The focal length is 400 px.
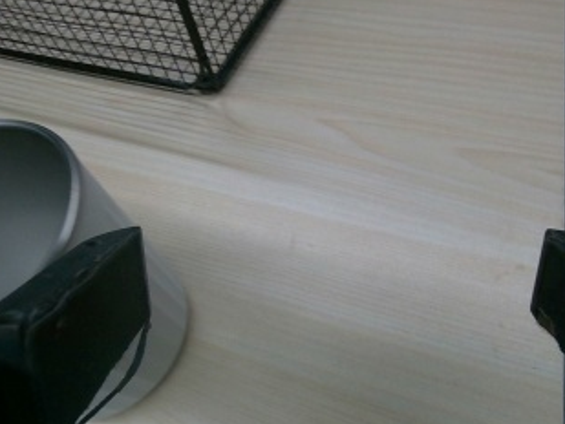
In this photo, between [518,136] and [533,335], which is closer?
[533,335]

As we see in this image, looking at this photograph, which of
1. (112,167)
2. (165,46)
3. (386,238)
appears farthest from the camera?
(165,46)

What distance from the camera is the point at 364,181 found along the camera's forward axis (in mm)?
225

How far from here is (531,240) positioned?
19.2cm

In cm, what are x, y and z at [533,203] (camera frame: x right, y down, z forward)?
(13.3, -0.4, 20.2)

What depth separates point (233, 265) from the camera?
21.0cm

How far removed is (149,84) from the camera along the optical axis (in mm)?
298

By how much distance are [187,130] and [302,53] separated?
4.05 inches

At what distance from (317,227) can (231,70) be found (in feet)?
0.465

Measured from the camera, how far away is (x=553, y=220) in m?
0.196

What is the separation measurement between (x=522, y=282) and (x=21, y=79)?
37.7 centimetres

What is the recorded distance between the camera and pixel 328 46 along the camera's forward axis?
293mm

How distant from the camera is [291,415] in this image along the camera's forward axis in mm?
168

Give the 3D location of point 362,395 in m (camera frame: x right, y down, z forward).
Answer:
(0.035, 0.079, 0.168)

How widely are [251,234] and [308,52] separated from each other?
155 mm

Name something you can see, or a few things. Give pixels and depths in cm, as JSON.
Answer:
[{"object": "mug", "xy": [0, 214], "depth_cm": 15.9}]

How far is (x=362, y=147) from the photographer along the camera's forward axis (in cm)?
23.9

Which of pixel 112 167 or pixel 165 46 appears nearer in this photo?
pixel 112 167
